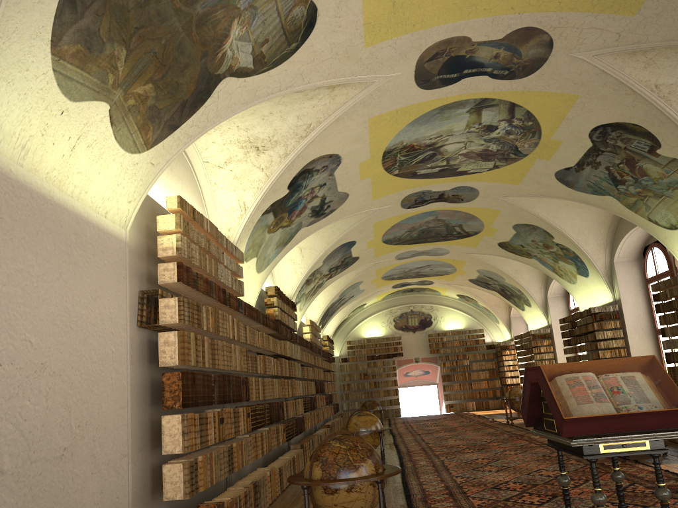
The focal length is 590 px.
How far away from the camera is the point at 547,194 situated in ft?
55.6

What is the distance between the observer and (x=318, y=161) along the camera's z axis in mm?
12621

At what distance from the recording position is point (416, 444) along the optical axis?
18359mm

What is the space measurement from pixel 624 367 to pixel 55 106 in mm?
6427

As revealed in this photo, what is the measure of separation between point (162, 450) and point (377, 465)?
9.81 ft

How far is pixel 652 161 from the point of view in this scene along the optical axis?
13.0 m

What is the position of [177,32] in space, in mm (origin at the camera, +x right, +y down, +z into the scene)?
(-1843, -2662, 6683)

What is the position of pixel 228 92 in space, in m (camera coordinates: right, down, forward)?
(-1.57, -2.47, 8.37)

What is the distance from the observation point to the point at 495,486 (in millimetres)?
10194

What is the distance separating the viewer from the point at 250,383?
1168cm

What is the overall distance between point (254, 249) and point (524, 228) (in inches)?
425

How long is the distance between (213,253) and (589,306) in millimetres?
16432

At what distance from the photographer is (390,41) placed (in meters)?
9.45

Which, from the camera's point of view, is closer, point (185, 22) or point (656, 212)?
point (185, 22)

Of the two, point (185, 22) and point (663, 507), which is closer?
point (663, 507)

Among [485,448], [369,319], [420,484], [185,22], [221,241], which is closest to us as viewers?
[185,22]

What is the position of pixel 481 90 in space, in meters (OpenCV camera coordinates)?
(2.84, -3.50, 11.75)

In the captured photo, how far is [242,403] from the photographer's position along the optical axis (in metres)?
13.1

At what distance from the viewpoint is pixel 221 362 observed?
966 centimetres

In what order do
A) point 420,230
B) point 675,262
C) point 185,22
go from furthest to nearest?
point 420,230
point 675,262
point 185,22

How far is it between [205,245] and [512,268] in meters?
19.8

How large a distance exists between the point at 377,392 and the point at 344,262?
49.7 ft

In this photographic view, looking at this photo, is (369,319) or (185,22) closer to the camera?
(185,22)
